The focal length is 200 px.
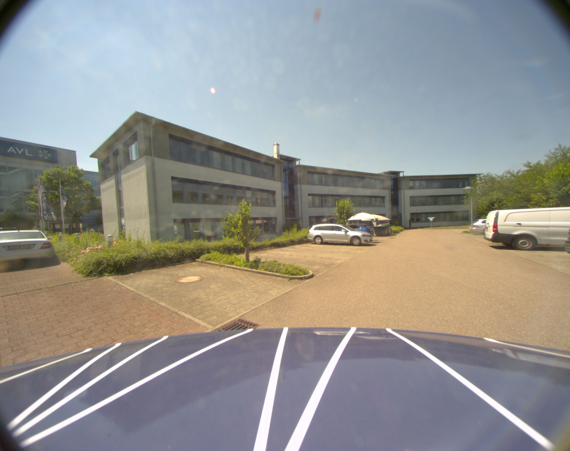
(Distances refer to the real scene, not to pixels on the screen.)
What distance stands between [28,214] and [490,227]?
5430 cm

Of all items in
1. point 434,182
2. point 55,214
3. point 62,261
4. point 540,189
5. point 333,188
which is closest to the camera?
point 62,261

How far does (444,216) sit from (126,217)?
4998 centimetres

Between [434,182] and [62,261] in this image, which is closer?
[62,261]

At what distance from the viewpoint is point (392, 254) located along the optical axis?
9.65m

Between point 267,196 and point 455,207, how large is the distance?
38515 millimetres

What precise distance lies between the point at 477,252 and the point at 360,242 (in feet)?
18.0

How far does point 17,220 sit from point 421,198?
64660 mm

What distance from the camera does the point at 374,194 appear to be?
116 feet

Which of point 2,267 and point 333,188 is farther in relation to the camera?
point 333,188

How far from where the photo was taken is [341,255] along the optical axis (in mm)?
9891

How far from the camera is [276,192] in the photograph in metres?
24.8

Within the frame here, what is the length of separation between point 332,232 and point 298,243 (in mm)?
2743

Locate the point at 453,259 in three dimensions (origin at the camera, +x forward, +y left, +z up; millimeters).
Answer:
(7912, -6626, -1259)

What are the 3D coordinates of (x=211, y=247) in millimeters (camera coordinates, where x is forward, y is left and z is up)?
(9048, 3390, -875)

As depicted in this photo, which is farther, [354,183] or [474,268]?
[354,183]

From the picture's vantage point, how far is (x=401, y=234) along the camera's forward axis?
70.9ft

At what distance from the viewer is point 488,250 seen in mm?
9680

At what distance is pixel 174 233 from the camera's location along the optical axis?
604 inches

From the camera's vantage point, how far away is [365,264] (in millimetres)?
7698

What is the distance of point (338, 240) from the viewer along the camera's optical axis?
1361 cm

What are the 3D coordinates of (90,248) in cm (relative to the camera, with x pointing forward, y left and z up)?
(849, 832, -86)

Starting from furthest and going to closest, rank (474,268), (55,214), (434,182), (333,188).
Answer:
(434,182) > (333,188) > (55,214) > (474,268)
